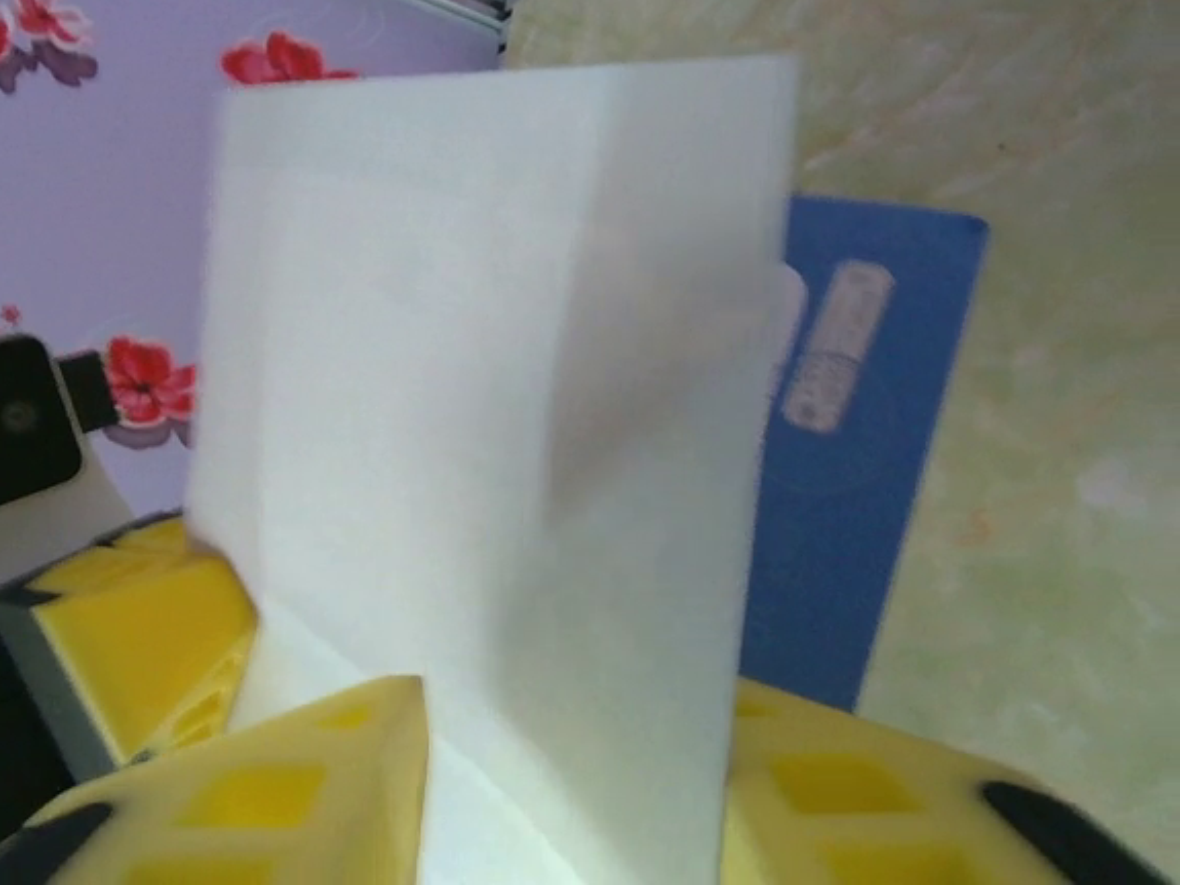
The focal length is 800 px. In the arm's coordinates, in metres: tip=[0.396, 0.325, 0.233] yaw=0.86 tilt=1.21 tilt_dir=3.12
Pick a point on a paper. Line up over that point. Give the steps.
Paper: at (489, 335)
Spot straight below the gripper: (543, 707)
Offset right in the image ≈ 0.014 m, after correcting for the viewing angle (in raw pixels, the point is left of the landing spot)
Offset up in the image ≈ 0.039 m
Image right, in the arm's axes = (cos(yaw), sin(yaw)) = (cos(0.86), sin(0.86)) = (0.652, 0.758)
Image up, in the arm's axes = (-sin(yaw), cos(yaw)) = (-0.758, 0.652)
Move = offset right × image right + offset up × image up = 0.014 × (0.652, 0.758) + 0.039 × (-0.758, 0.652) = (-0.020, 0.036) m
Goal = tip + move = (0.396, 0.325) + (-0.020, 0.036) = (0.376, 0.361) m
Length of the move = √((-0.020)² + 0.036²) = 0.041 m
Lined up before moving (within 0.02 m)? 0.041 ≥ 0.02, so no
